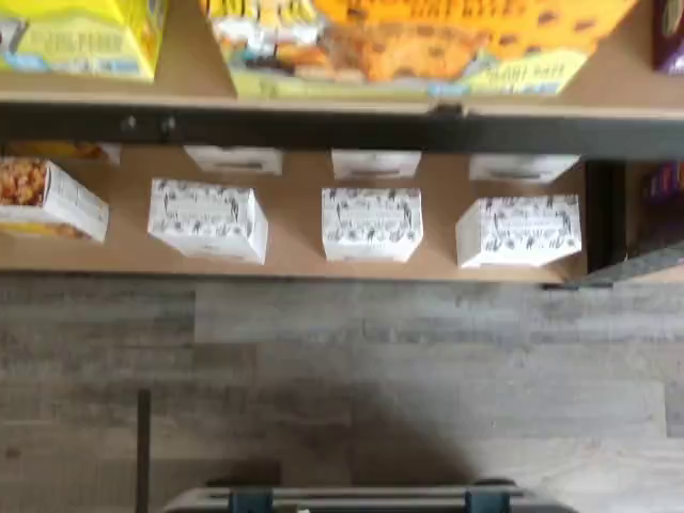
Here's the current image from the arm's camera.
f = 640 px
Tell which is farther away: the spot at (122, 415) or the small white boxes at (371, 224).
spot at (122, 415)
